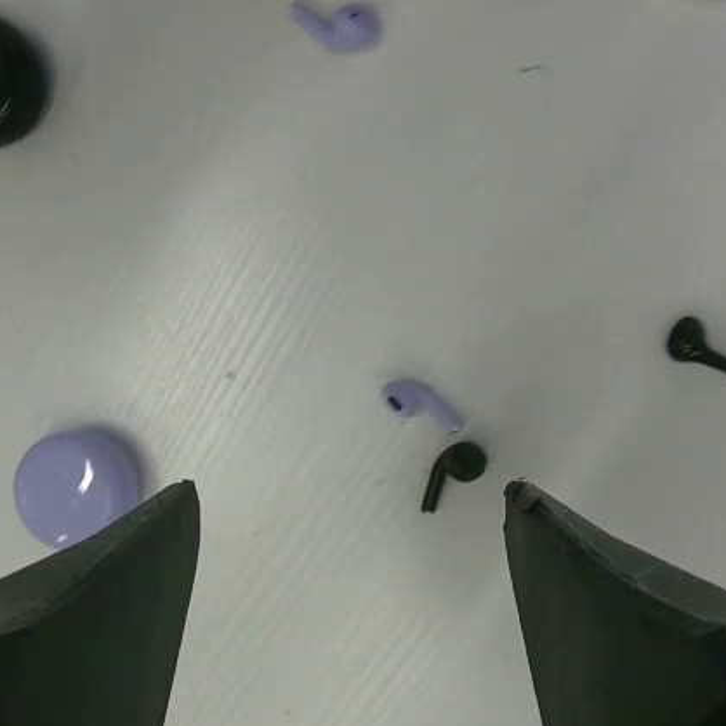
Input: Find the left/right offset of the black earbud @ <461, 461> relative to the tips of the gripper. No need to be exact.
Output: right 4 cm
Input: Along the direction of approach, how far does the black earbud @ <461, 461> lie ahead of the tips? No need to be exact.
Output: 7 cm
Input: Is the robot's tool lined up with the lavender earbud @ <349, 30>, allowing 1 cm of error?
Output: no
Input: How far forward of the tool tip is the lavender earbud @ <349, 30>, along the tool axis? No need to be exact.
Output: 17 cm
